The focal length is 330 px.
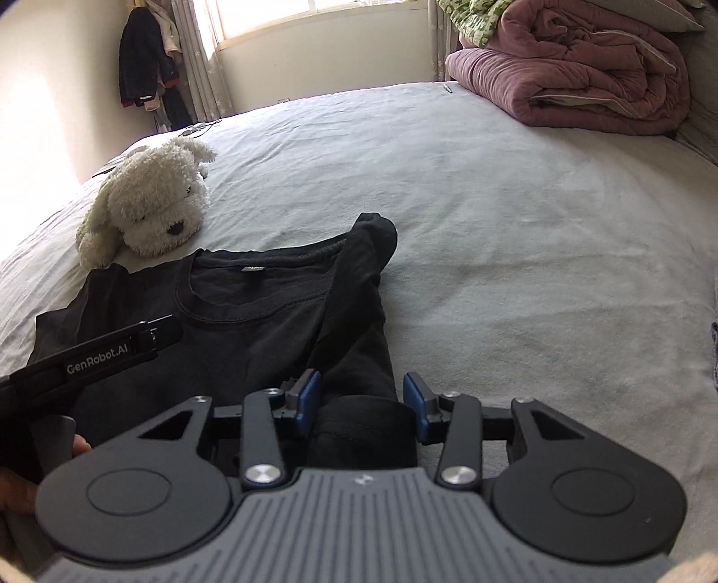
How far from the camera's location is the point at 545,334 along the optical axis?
180 mm

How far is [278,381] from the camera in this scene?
0.531 feet

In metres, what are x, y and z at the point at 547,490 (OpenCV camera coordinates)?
(0.035, 0.036, 0.048)

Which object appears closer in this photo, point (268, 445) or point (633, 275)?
point (268, 445)

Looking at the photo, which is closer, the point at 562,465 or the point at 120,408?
the point at 562,465

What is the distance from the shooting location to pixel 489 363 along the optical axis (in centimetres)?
17.4

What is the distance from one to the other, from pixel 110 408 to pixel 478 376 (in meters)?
0.238

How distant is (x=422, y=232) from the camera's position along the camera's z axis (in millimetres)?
280

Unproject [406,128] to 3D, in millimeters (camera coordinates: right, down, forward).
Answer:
(81, -304, 545)

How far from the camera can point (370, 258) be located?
0.638 ft

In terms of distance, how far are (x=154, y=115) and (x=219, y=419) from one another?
2655 millimetres

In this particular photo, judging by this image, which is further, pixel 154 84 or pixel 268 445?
pixel 154 84

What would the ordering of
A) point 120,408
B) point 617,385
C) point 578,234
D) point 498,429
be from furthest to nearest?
point 578,234 > point 120,408 > point 617,385 > point 498,429

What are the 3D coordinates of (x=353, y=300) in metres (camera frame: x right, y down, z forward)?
(-0.004, 0.002, 0.171)

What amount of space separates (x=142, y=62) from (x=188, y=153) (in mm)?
2143

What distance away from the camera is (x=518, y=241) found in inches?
9.86

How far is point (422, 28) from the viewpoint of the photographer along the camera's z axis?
1570 mm

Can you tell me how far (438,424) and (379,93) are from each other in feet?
3.568

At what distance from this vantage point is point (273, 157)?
20.77 inches

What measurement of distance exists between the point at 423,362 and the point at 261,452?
0.429 ft

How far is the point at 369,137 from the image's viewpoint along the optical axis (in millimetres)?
529

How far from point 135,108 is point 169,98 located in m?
0.276

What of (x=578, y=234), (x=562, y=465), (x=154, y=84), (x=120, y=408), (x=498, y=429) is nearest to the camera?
(x=562, y=465)
